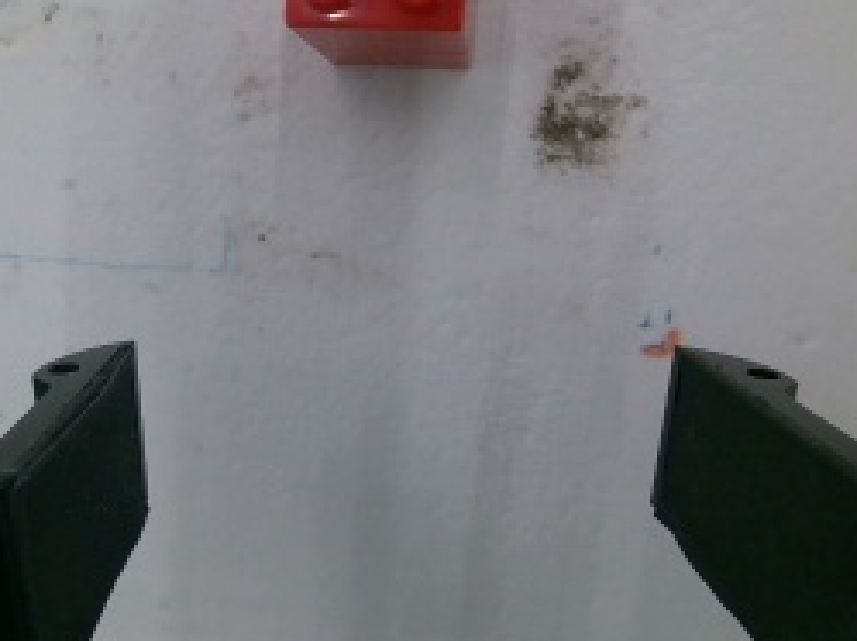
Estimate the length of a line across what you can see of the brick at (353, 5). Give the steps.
Physical size ~ 3.0 cm
Endpoints: (287, 5), (466, 5)
Size in pixels = 466 - 287 = 179 px
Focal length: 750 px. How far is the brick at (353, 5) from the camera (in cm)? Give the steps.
Depth = focal length * physical size / size in pixels = 750 * 3.0 / 179 = 12.6 cm
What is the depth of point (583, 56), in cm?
15.5
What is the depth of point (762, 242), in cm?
15.4
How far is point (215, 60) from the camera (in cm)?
17.2
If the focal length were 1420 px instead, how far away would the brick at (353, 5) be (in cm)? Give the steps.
Depth = focal length * physical size / size in pixels = 1420 * 3.0 / 179 = 23.8 cm
